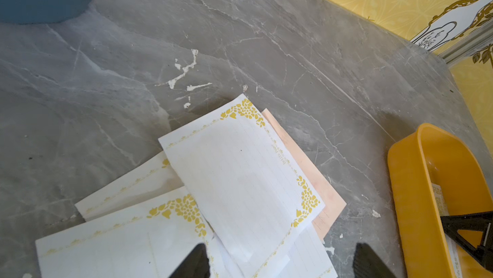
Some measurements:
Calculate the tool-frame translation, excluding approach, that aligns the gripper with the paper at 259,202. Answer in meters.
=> It's 0.018 m left and 0.070 m down in the gripper's frame.
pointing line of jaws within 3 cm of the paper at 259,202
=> Nope
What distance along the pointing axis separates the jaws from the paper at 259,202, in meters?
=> The paper at 259,202: 0.101 m.
